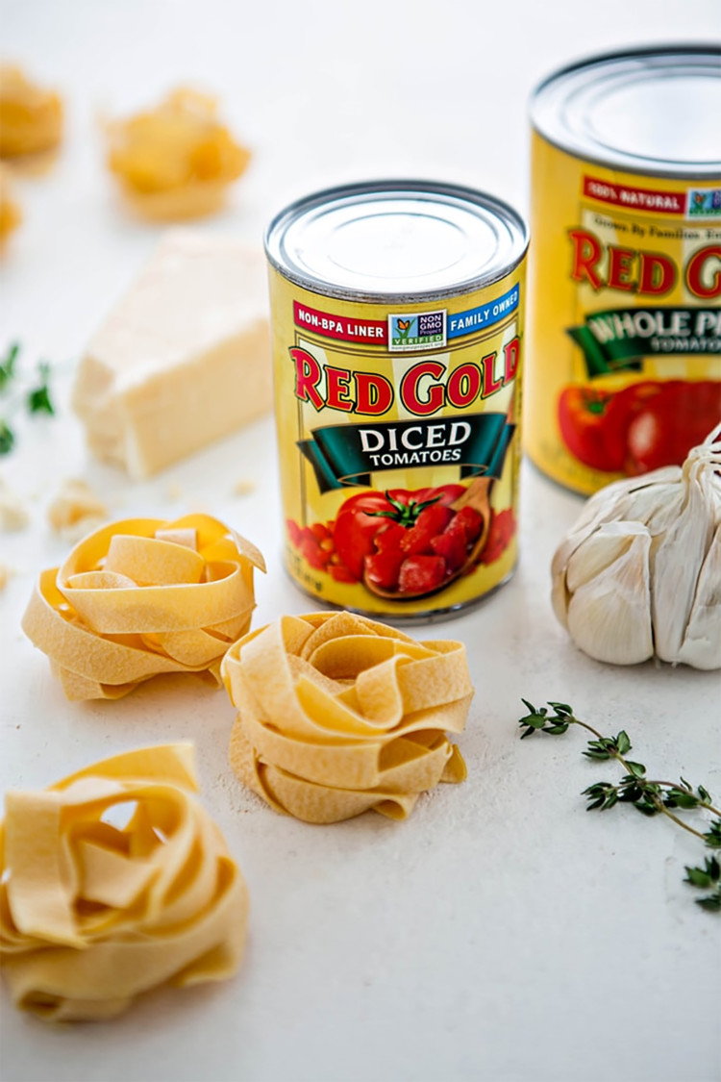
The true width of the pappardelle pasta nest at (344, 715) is 6 cm.
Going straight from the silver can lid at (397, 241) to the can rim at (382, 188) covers 3 cm.
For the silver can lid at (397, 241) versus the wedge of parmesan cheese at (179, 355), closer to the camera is the silver can lid.
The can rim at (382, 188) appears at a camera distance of 60 cm.
